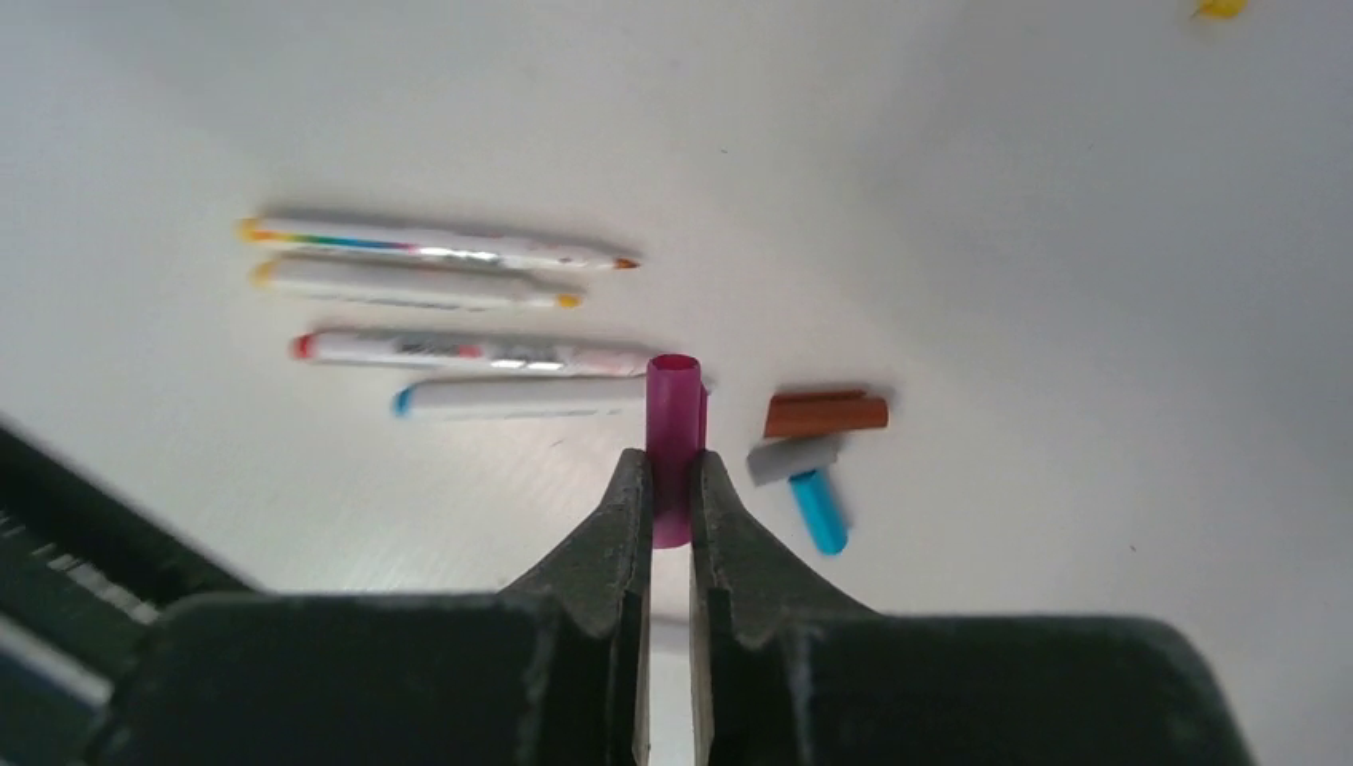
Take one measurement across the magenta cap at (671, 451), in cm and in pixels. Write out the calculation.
True size ≈ 1.1 cm
Endpoints: (646, 451), (699, 452)
Apparent size = sqrt((699 - 646)^2 + (452 - 451)^2) = 53 px
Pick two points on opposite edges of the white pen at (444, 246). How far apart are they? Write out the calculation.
True size ≈ 13.6 cm
Endpoints: (239, 231), (635, 261)
Apparent size = sqrt((635 - 239)^2 + (261 - 231)^2) = 397 px
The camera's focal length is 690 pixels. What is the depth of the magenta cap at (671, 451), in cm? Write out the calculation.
Depth = focal length * true size / apparent size = 690 * 1.1 / 53 = 14.3 cm
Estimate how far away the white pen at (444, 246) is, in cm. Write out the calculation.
Depth = focal length * true size / apparent size = 690 * 13.6 / 397 = 23.6 cm
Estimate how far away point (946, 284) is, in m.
0.224
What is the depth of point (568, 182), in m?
0.225
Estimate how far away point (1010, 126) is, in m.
0.210
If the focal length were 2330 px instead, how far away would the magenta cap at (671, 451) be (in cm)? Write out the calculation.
Depth = focal length * true size / apparent size = 2330 * 1.1 / 53 = 48.4 cm
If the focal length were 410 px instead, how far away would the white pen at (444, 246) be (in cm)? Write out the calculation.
Depth = focal length * true size / apparent size = 410 * 13.6 / 397 = 14.0 cm
